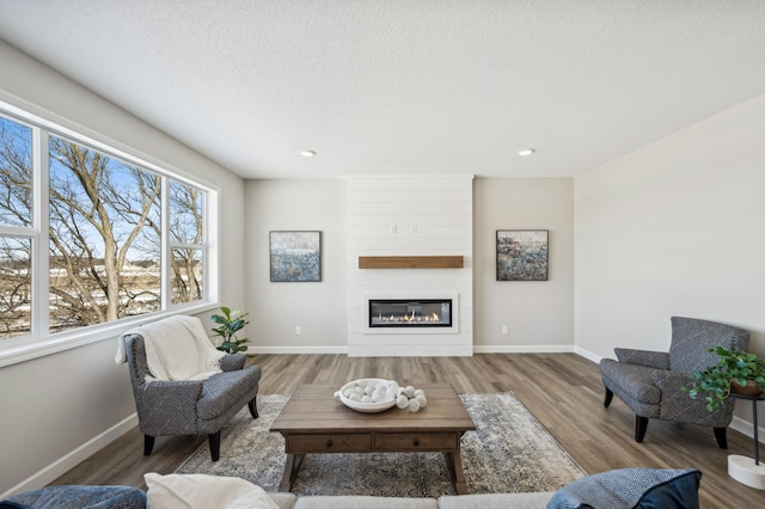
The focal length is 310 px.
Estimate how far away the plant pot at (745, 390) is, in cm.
196.2
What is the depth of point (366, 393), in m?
1.924
